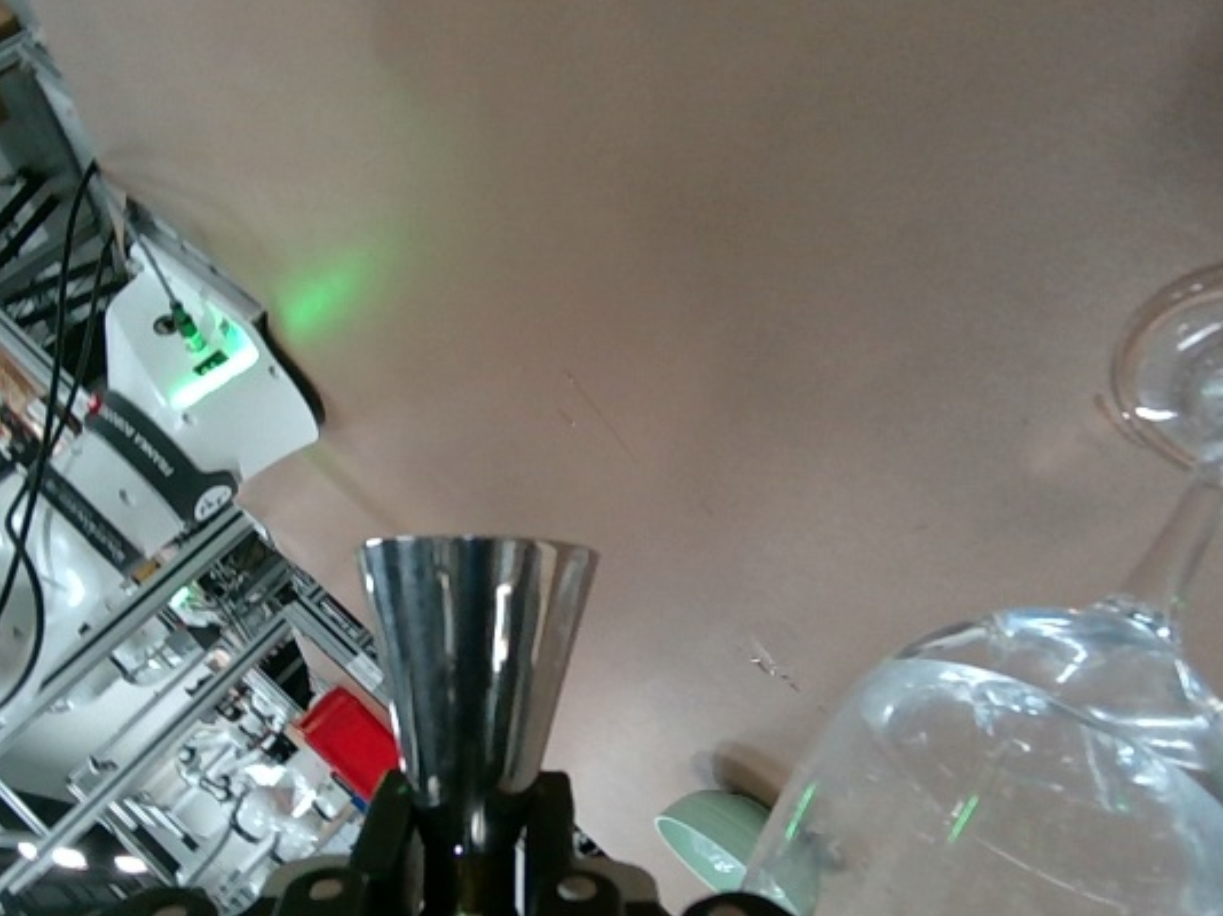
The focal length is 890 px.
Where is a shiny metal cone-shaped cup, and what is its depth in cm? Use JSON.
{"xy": [479, 614], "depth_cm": 14.1}
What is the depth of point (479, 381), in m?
0.519
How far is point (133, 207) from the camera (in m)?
0.730
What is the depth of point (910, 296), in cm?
27.4
